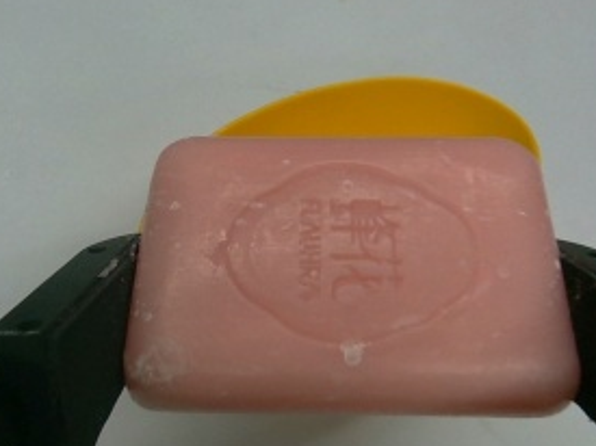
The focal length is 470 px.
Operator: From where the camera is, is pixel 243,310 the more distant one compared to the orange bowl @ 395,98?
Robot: no
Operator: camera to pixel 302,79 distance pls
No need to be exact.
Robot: roughly 232 mm
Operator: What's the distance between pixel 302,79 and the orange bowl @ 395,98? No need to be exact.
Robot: roughly 82 mm
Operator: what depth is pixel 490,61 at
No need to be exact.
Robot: roughly 245 mm
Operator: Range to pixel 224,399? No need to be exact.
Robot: roughly 74 mm
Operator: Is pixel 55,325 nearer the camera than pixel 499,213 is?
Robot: yes
